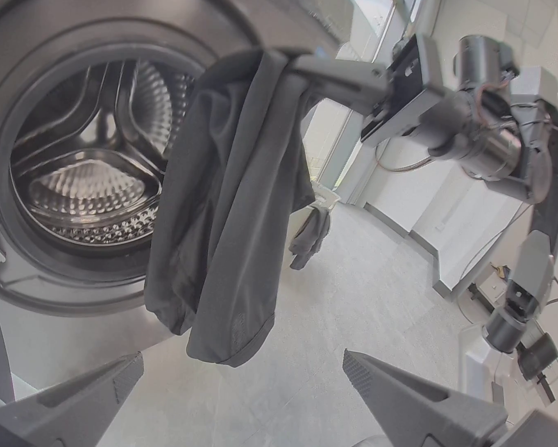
Input: Which is the closer of the two, the spot at pixel (89, 79) or the spot at pixel (364, 380)?
Output: The spot at pixel (364, 380).
Input: distance from camera to the spot at pixel (76, 283)?
Output: ~20.8 centimeters.
Input: How far is the spot at pixel (76, 283) to the spot at pixel (150, 88)?
Output: ~44.3 centimeters.
Input: How far back from the lens is the spot at pixel (132, 332)?
Output: ~34.6 centimeters.
Input: what's the gap in depth from the spot at pixel (150, 88) to the spot at pixel (291, 352)
Output: ~23.9 centimeters.
Input: What's the camera's distance to the spot at pixel (276, 435)?
Output: ~39.4 centimeters.
